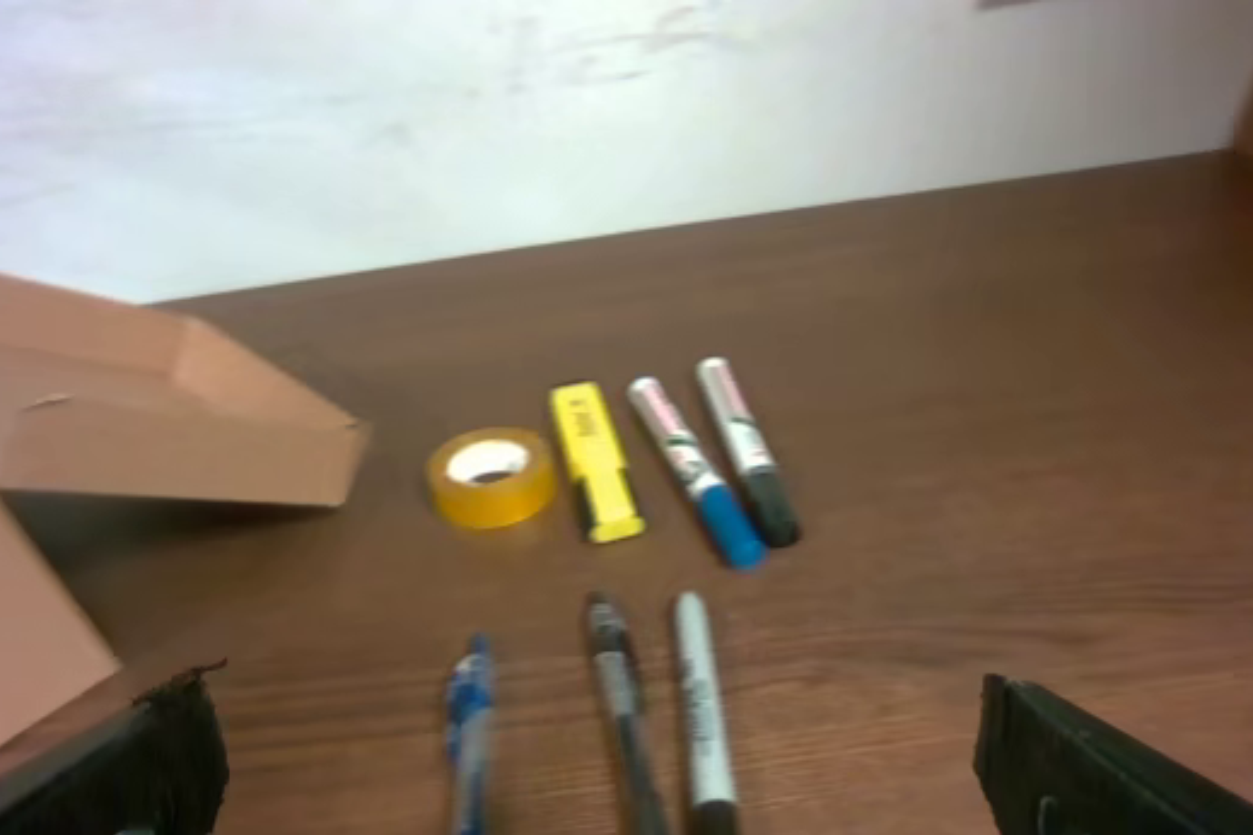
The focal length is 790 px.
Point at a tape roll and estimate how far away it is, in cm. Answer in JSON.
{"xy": [488, 469], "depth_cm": 37.5}
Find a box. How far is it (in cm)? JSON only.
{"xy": [114, 423], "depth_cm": 28.8}
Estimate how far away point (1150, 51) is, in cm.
57.1
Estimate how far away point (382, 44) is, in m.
0.512
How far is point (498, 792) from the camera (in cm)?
25.5
